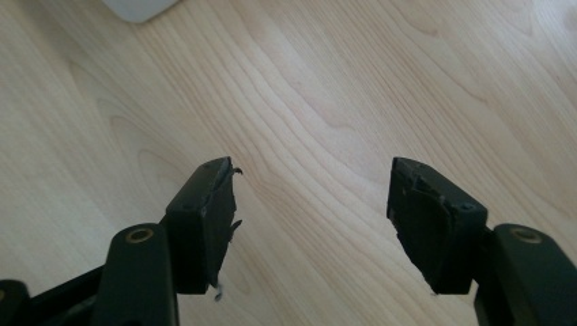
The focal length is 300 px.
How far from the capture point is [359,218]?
213mm

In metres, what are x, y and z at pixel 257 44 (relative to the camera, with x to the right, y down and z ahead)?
(-0.021, -0.084, 0.207)

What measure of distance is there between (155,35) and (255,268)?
0.176 metres

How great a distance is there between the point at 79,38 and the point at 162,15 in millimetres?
58

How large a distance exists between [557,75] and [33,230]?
39.4 cm

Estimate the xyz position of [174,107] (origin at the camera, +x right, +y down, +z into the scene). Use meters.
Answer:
(-0.078, -0.039, 0.204)

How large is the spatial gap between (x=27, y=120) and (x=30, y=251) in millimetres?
89

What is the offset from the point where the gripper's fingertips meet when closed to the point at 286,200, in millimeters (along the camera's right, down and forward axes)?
(-10, 18, 97)

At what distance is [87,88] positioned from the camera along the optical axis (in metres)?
0.200

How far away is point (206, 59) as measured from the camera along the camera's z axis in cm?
20.4

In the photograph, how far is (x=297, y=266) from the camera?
21.0 centimetres

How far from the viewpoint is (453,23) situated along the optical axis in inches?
8.53

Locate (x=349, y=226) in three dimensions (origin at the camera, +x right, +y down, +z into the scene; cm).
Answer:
(4.4, 4.5, 21.3)

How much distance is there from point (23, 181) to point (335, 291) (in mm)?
227

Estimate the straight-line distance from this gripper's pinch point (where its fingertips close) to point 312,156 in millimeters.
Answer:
99

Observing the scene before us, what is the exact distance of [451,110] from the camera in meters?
0.217

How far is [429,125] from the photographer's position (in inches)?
8.51

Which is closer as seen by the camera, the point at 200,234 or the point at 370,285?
the point at 200,234

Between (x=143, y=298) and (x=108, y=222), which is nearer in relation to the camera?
(x=143, y=298)

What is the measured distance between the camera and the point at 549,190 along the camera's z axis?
0.224m

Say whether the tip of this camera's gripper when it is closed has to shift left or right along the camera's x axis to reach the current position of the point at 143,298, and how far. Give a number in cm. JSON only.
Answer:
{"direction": "left", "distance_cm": 3.4}

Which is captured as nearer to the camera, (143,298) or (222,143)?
(143,298)

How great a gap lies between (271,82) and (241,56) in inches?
1.08

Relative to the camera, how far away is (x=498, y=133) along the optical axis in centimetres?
22.0

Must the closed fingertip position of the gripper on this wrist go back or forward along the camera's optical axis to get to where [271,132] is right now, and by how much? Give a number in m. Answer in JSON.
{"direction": "forward", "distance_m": 0.096}
